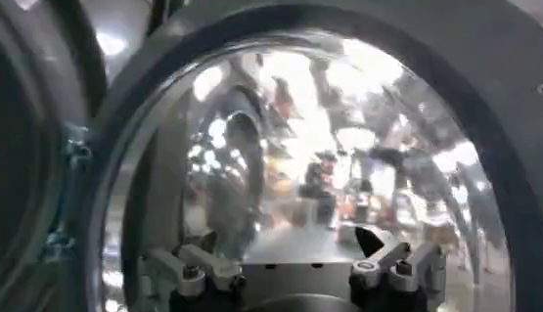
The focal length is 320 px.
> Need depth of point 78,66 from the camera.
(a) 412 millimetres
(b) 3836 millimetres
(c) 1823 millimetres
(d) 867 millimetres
a
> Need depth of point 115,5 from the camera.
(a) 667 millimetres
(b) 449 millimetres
b
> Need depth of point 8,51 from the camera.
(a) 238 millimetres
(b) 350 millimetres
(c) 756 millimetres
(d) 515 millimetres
b
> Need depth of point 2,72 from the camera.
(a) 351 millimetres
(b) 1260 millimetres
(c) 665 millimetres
a
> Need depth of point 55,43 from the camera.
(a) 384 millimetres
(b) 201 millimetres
a
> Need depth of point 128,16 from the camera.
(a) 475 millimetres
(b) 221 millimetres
a
